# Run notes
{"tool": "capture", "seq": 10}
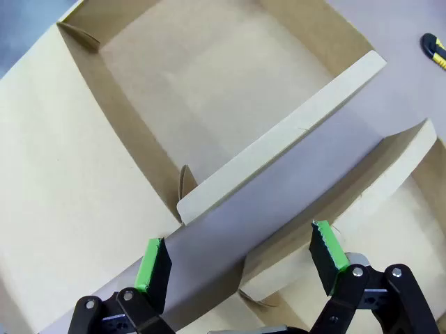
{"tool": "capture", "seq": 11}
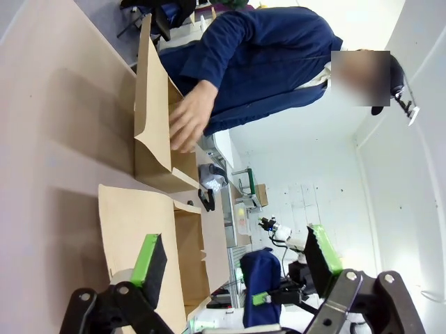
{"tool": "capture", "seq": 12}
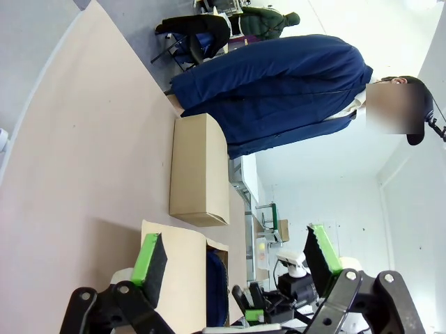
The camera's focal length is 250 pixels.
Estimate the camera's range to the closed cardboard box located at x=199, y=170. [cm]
53.7
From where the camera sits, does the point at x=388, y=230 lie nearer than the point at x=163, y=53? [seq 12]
no
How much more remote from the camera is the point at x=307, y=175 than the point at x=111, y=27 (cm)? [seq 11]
215.5
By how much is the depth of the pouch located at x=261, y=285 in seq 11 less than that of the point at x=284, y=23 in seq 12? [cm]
208.0
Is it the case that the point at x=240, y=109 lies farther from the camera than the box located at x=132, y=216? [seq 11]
yes
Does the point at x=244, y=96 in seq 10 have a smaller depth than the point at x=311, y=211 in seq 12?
yes
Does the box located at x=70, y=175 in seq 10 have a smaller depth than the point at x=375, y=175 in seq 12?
yes
